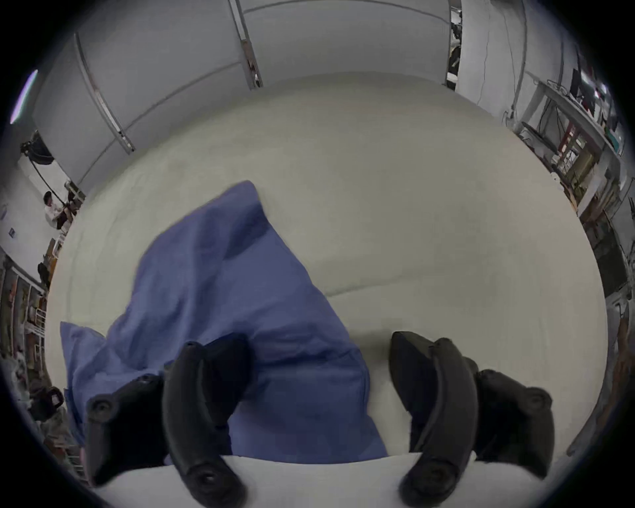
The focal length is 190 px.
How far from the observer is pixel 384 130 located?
21.4cm

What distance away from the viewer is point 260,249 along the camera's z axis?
0.143 m

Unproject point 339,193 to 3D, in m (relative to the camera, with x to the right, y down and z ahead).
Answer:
(0.020, -0.055, 0.164)

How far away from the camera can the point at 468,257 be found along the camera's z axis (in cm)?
12.1

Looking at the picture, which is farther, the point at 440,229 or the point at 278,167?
the point at 278,167

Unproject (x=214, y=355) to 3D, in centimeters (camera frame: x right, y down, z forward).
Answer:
(-4.8, 4.7, 7.1)

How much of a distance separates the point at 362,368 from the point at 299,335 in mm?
44

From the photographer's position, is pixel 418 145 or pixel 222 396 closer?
pixel 222 396

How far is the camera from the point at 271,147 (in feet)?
0.716

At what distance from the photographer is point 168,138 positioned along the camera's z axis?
0.377 m

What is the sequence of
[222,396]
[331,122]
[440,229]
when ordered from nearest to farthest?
[222,396] < [440,229] < [331,122]

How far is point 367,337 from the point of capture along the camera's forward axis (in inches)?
4.24

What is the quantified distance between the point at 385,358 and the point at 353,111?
13.38 inches

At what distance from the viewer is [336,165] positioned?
184mm

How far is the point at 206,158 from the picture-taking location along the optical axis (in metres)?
0.238

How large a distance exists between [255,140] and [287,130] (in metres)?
0.050

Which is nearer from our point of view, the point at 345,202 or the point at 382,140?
the point at 345,202

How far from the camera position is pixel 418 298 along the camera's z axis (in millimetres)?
114

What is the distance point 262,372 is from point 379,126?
311 millimetres

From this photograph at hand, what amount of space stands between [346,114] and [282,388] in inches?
13.92

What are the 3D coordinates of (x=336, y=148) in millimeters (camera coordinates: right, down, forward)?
(23, -124, 199)

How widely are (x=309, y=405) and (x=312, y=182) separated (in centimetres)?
18.4

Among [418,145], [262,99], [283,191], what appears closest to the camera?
[283,191]
